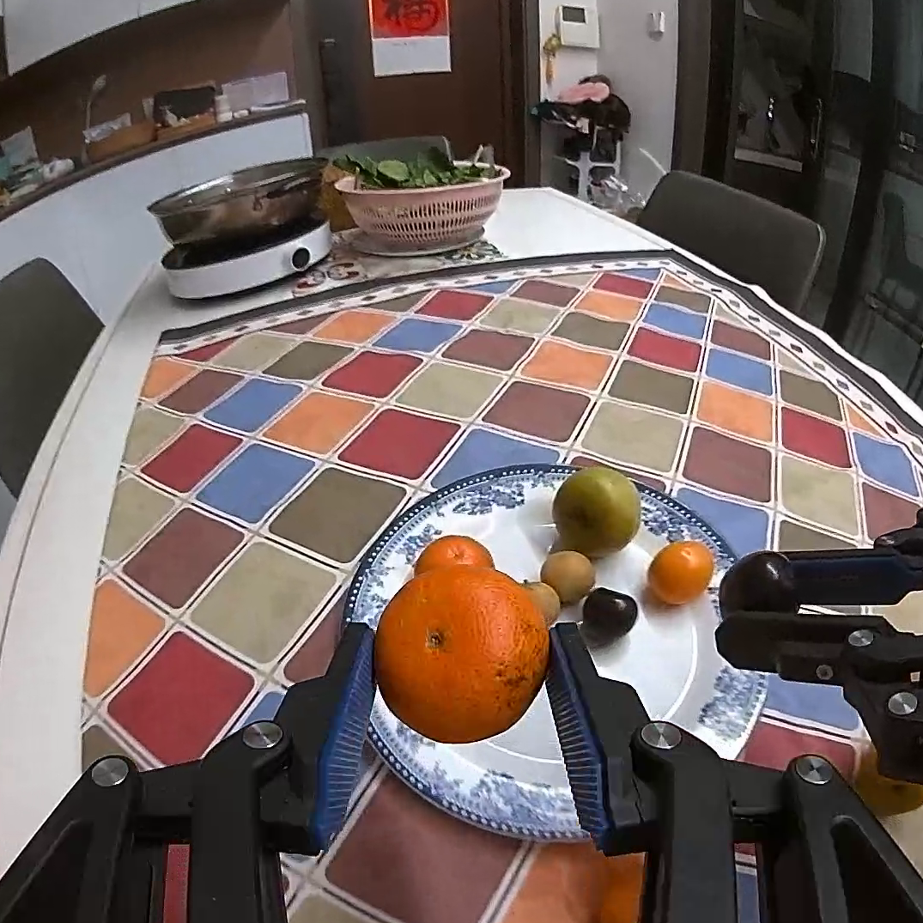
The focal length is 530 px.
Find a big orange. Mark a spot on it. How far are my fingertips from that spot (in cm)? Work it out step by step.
Where the fingertips would meet: pixel (459, 640), depth ≈ 13.1 cm
Big orange: pixel (461, 652), depth ≈ 10.0 cm
Forward = object depth − fingertip depth = 10.0 − 13.1 = -3.1 cm
Right of the fingertips ≈ 0.0 cm
Down from the fingertips ≈ -0.6 cm
Straight-line distance = √(forward² + right² + down²) = √((-3.1)² + 0.0² + (-0.6)²) = 3.2 cm
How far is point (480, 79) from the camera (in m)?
1.749
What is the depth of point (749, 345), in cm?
48.2
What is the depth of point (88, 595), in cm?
28.3
